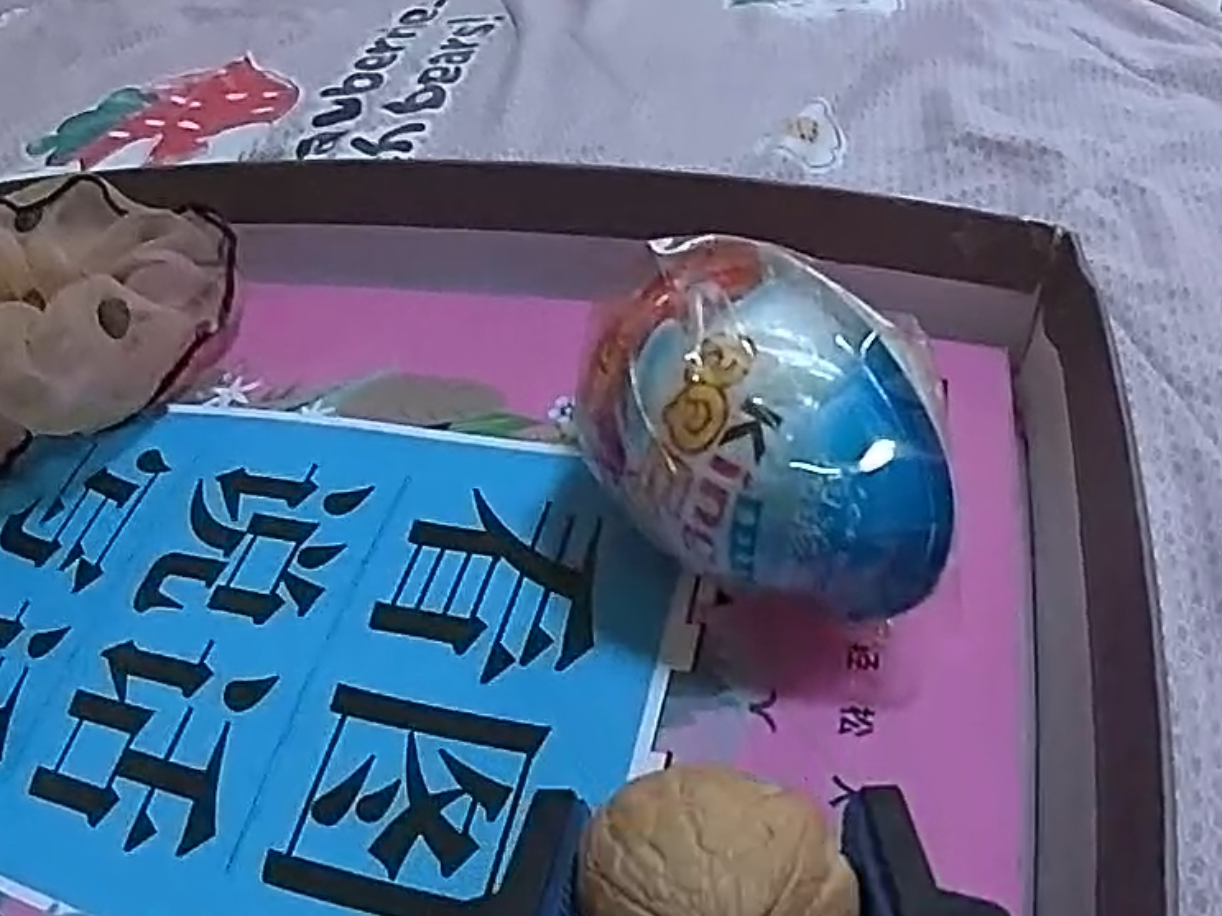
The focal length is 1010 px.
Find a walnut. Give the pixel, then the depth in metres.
[717, 892], 0.098 meters
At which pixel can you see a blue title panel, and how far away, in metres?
[273, 629], 0.166 meters
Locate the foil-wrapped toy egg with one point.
[767, 448]
